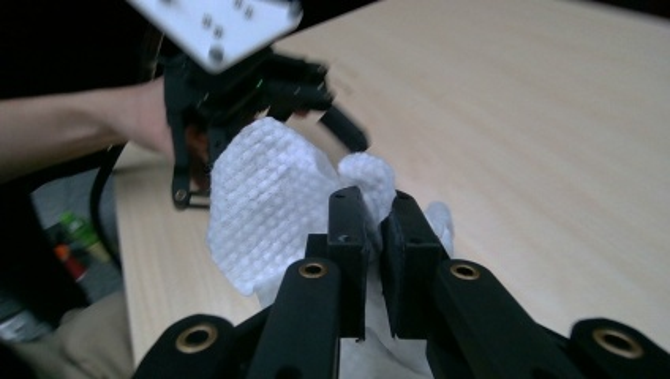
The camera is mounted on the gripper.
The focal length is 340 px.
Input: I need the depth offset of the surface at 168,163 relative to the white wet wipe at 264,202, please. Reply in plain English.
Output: Around 223mm deeper.
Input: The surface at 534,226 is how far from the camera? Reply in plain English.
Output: Maybe 236mm.
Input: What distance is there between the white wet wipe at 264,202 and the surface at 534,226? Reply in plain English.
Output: approx 198mm
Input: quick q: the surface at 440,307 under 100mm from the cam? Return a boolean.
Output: true
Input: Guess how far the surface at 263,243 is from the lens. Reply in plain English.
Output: The surface at 263,243 sits about 130mm away.
